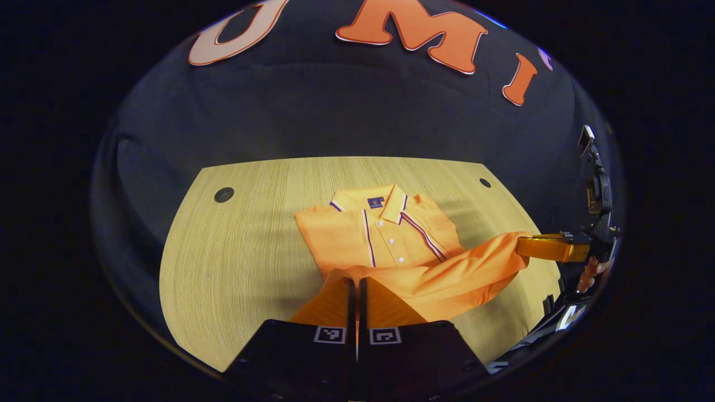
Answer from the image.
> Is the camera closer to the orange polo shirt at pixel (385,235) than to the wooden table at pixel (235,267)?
no
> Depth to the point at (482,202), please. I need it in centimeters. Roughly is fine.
Roughly 48 centimeters.
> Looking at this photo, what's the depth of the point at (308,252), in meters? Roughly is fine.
0.31 meters, roughly.
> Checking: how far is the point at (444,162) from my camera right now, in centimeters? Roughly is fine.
Its depth is about 62 centimeters.
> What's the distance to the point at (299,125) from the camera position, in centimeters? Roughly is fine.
It's roughly 41 centimeters from the lens.
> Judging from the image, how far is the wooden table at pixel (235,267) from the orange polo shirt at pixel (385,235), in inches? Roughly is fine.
They're about 12 inches apart.
